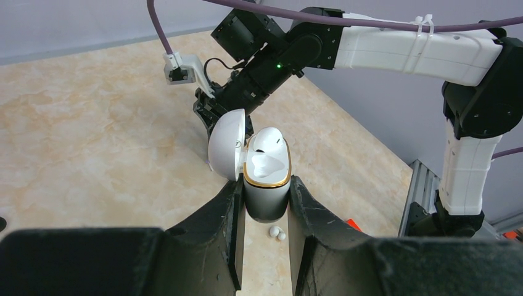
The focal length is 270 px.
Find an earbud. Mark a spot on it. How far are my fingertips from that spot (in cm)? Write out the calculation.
Where the fingertips would meet: pixel (265, 182), depth ~ 14.9 cm
Earbud: pixel (267, 143), depth ~ 13.0 cm
Ahead = object depth - fingertip depth = 13.0 - 14.9 = -1.9 cm
Right of the fingertips ~ 0.1 cm
Down from the fingertips ~ -2.2 cm
Distance = sqrt(ahead**2 + right**2 + down**2) = sqrt((-1.9)**2 + 0.1**2 + (-2.2)**2) = 2.9 cm
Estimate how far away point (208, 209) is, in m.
0.09
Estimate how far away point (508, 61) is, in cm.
29.7
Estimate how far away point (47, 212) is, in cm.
31.8
